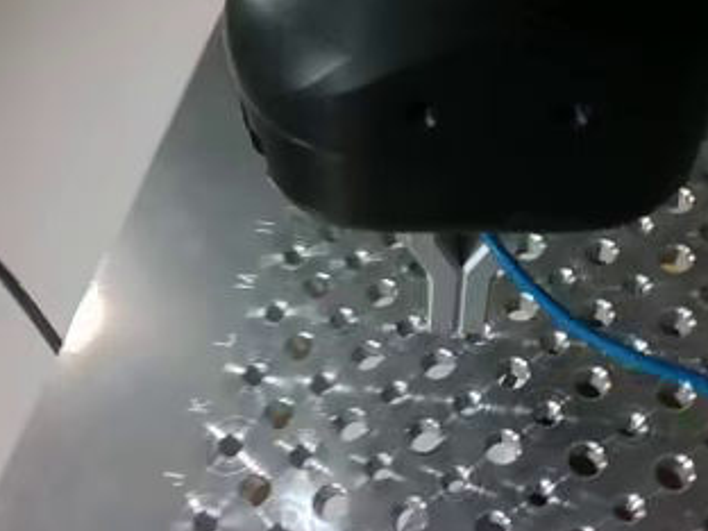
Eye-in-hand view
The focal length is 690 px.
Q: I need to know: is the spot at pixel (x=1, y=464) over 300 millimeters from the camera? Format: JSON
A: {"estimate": false}
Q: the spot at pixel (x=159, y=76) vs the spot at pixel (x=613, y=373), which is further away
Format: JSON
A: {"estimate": "spot at pixel (x=159, y=76)"}
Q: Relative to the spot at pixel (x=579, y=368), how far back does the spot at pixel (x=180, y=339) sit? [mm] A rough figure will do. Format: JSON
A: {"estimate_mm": 30}
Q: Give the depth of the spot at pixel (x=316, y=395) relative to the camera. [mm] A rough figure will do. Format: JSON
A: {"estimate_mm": 188}
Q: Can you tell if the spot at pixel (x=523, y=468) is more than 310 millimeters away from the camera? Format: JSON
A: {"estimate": false}
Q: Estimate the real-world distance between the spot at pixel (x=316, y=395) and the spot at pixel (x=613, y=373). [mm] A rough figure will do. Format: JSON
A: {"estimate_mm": 79}
